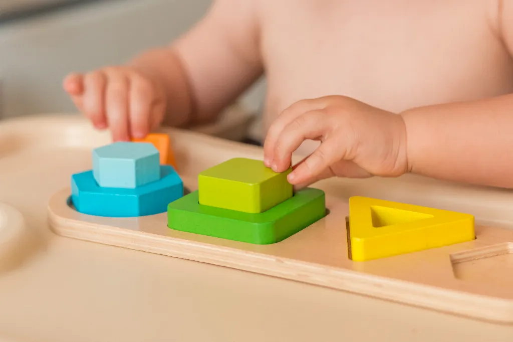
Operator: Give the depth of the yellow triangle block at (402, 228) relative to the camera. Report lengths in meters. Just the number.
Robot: 0.447
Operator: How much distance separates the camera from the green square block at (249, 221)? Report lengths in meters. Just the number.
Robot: 0.453
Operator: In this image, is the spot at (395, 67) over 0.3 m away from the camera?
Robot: yes
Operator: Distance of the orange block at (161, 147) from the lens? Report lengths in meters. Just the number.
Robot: 0.583
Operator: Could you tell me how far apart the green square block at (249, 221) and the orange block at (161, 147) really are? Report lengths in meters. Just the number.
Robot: 0.149
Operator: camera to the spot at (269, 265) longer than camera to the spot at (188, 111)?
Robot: no
